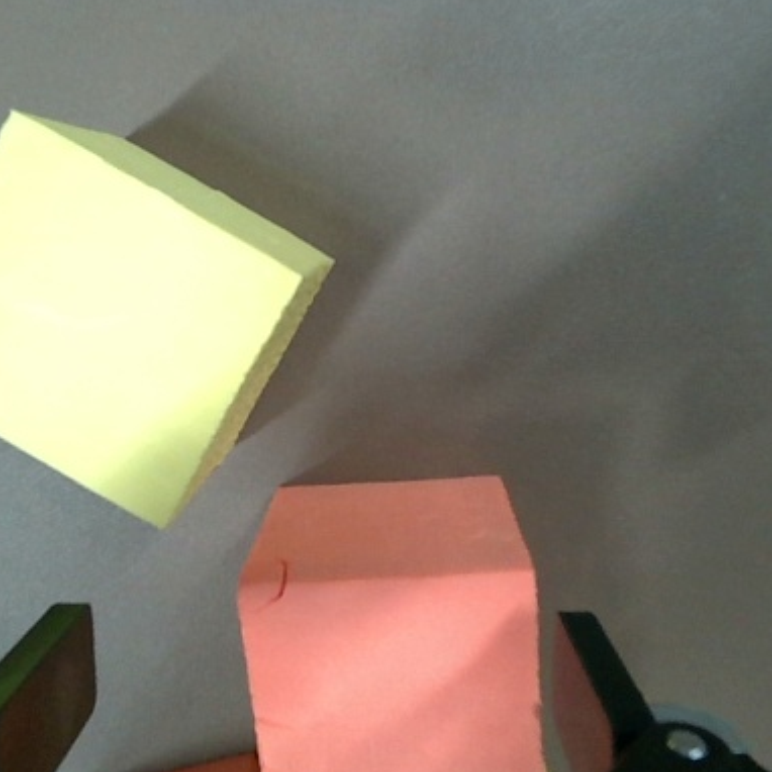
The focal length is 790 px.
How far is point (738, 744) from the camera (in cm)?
22.6
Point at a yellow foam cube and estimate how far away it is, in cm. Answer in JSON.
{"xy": [114, 308], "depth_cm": 15.3}
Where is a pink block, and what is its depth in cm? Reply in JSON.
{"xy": [389, 605], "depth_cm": 16.4}
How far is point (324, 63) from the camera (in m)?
0.20
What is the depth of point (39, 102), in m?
0.20
